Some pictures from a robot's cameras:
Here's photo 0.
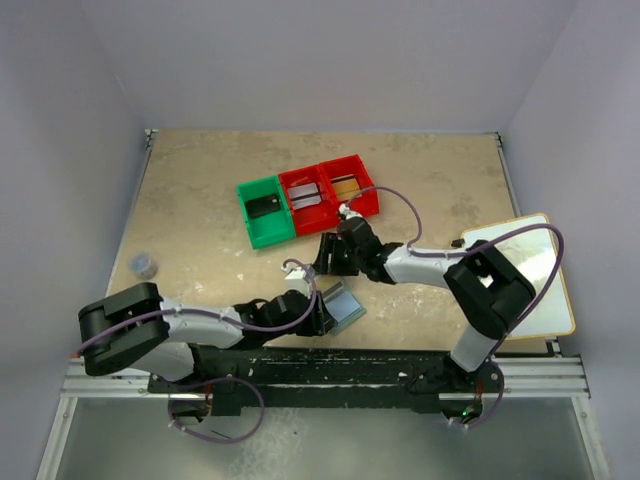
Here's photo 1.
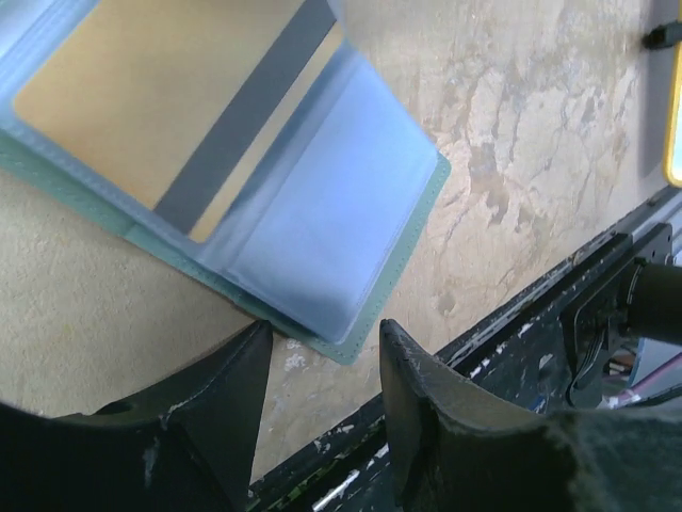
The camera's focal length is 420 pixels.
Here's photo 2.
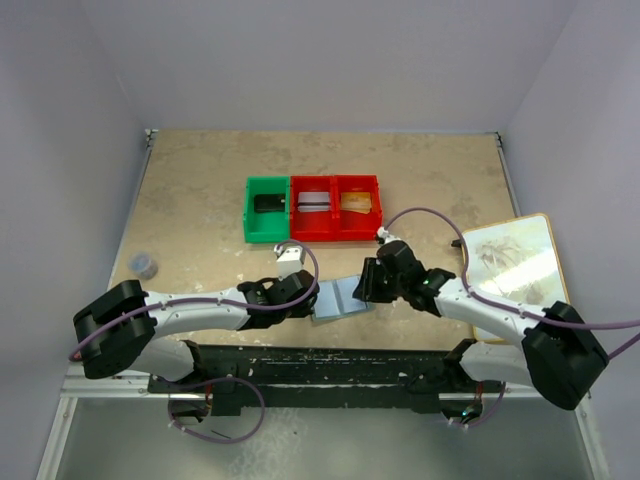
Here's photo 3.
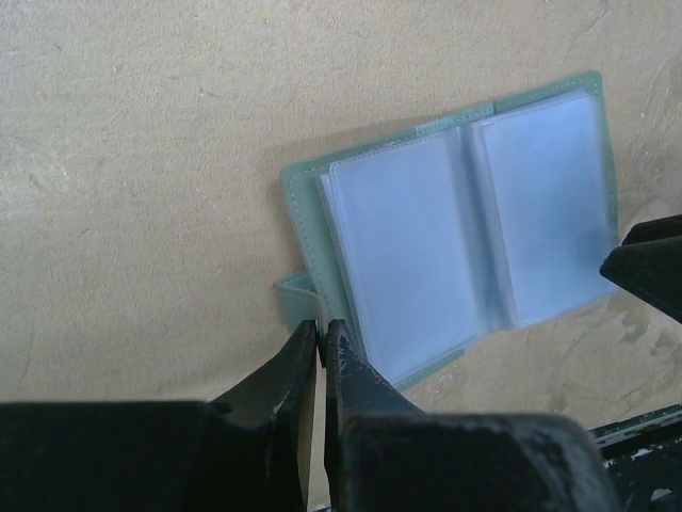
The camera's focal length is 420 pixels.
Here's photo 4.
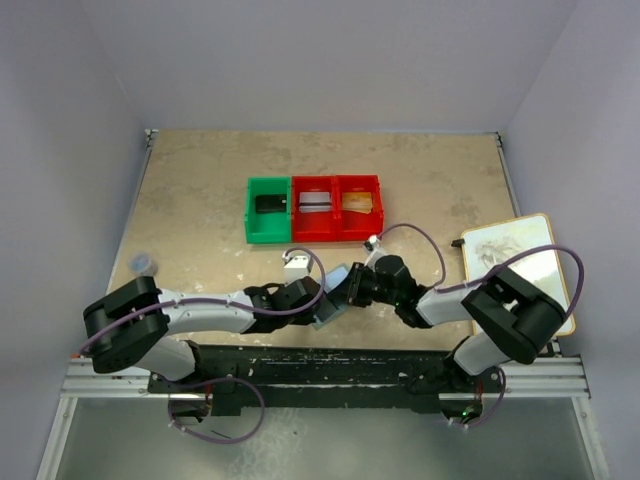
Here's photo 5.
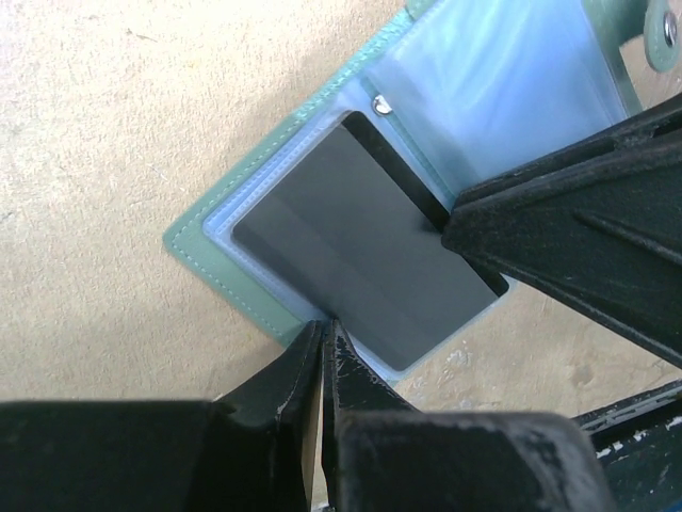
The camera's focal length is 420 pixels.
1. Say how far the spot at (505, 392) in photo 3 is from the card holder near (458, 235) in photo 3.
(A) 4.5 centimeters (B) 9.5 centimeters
B
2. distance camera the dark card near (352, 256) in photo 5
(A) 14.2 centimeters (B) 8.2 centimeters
A
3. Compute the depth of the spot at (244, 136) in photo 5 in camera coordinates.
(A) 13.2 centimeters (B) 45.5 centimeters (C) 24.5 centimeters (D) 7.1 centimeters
A
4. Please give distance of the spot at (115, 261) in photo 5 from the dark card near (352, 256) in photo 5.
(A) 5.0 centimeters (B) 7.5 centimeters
B
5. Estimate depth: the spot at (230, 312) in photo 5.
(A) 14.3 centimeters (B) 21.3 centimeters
A
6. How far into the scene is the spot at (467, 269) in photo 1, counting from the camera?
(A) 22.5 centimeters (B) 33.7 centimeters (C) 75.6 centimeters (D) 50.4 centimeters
A
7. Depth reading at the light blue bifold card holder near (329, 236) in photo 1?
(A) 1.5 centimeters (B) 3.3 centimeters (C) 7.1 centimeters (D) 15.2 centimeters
D
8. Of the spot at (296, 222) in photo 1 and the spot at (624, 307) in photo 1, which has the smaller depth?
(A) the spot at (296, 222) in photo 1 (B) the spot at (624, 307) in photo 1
A
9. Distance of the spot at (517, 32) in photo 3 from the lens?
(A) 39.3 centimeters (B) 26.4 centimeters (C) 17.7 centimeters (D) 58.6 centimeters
C
